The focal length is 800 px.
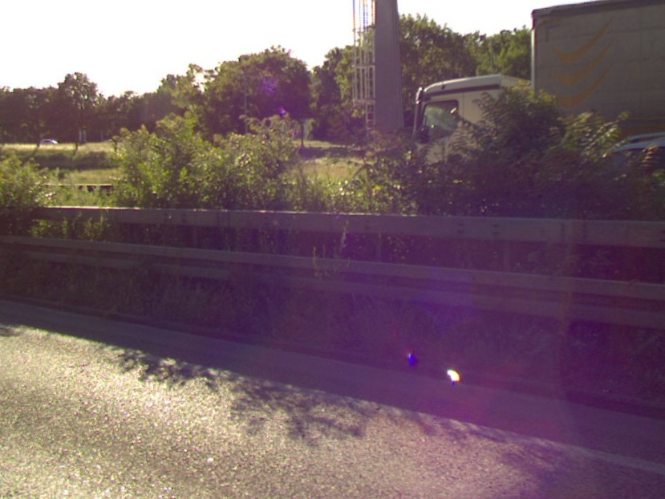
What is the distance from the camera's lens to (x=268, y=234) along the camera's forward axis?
865 cm

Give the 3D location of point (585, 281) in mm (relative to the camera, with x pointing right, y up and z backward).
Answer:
(1825, -218, -5870)

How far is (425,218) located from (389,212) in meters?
0.70

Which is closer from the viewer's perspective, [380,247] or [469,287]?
[469,287]

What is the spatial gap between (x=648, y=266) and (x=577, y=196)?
0.78 m

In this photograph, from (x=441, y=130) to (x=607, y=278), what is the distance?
2886 mm

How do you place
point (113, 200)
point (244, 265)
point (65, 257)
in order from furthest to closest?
1. point (113, 200)
2. point (65, 257)
3. point (244, 265)

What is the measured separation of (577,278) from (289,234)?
383cm

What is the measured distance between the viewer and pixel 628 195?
21.2 feet

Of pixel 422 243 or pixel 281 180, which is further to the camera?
pixel 281 180

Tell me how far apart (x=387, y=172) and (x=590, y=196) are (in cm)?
217

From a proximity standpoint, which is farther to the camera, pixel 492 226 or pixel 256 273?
pixel 256 273

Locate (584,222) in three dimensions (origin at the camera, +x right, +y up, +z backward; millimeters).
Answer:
(1906, 206, -6115)

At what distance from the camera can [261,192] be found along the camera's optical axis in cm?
912

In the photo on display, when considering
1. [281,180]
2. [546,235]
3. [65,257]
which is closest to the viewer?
[546,235]

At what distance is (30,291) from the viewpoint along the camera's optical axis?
10296 millimetres

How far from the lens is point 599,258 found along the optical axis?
239 inches

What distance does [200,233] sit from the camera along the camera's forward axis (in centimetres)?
998

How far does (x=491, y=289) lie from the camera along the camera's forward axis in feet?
21.3

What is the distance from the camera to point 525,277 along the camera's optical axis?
6.22m

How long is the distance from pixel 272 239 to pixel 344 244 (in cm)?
97

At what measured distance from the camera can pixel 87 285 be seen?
963 cm

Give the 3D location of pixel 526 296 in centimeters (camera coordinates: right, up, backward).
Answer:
(150, -34, -627)
